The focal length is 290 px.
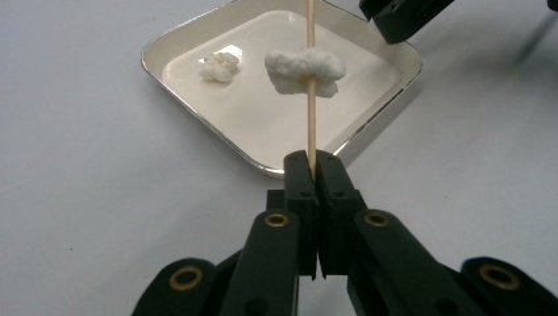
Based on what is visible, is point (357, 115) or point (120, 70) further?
point (120, 70)

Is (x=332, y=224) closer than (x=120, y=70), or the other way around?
(x=332, y=224)

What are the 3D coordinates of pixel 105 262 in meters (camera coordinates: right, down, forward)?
(-0.079, 0.048, 0.130)

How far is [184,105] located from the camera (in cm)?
16.3

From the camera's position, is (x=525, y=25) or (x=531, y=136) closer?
(x=531, y=136)

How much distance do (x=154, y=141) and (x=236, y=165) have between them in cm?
5.2

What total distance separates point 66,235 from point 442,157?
0.678 feet

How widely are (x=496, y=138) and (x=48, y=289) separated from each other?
25.4 cm

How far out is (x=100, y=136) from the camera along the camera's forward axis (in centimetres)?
17.1

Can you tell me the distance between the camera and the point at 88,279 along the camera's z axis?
12.5cm

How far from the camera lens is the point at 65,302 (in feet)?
0.395

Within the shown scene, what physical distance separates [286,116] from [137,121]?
0.306 feet

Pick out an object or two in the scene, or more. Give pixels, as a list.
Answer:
- thin wooden skewer (311,124)

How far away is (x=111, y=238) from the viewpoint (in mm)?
136

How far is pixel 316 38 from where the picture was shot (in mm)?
231

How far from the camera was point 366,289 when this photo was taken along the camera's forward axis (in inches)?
2.51

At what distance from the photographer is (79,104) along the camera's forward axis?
18.5cm

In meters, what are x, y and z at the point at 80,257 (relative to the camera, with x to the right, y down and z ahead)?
(-0.092, 0.046, 0.131)
